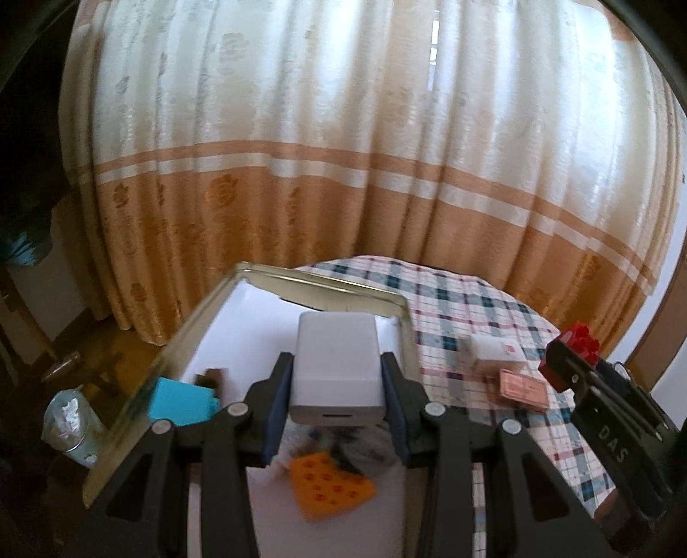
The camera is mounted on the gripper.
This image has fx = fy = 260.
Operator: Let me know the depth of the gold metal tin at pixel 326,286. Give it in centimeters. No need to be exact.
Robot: 30 centimeters.
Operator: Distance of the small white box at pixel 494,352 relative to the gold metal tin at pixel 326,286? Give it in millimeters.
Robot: 210 millimeters.
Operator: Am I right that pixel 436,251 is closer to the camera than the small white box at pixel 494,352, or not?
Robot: Nope.
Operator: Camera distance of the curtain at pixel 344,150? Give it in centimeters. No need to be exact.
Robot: 43 centimeters.
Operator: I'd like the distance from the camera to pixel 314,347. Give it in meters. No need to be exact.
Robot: 0.11 meters.
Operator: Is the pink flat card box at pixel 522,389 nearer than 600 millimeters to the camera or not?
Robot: Yep.
